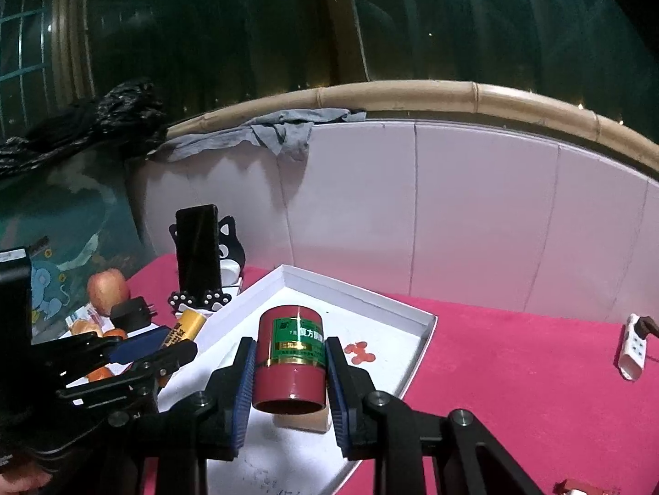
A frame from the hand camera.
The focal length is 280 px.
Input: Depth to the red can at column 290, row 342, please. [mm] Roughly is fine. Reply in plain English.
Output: Roughly 104 millimeters from the viewpoint.
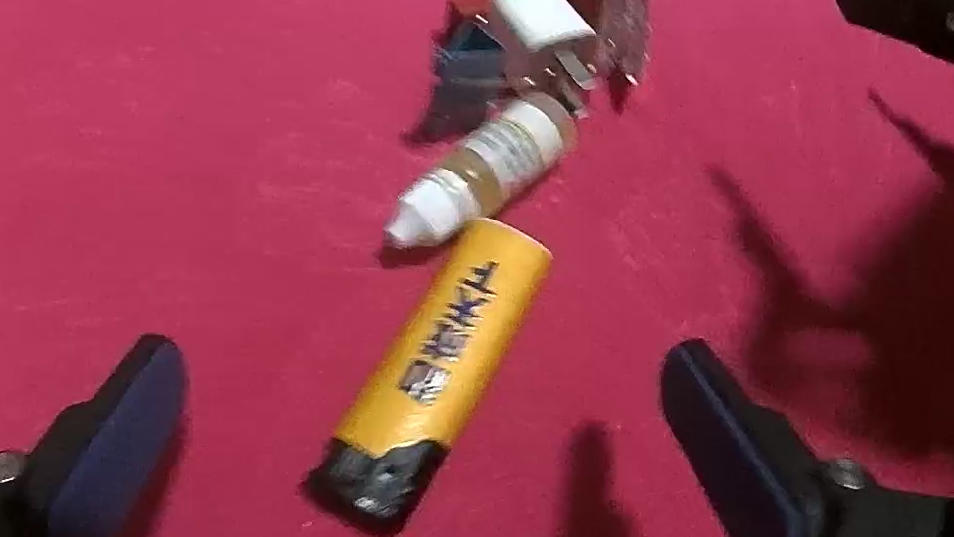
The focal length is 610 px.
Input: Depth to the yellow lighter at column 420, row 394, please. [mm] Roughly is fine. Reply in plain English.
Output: Roughly 126 millimeters from the viewpoint.
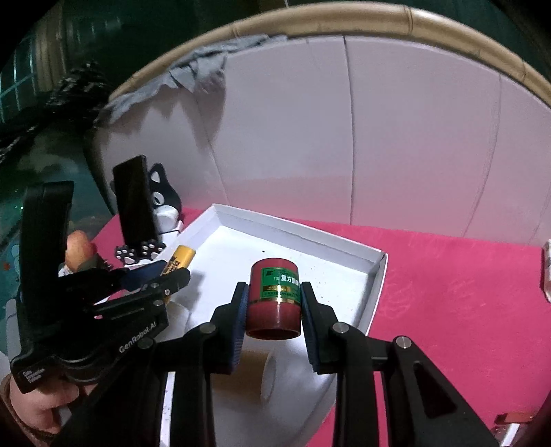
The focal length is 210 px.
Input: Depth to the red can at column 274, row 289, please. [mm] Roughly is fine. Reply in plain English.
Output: Roughly 102 millimeters from the viewpoint.
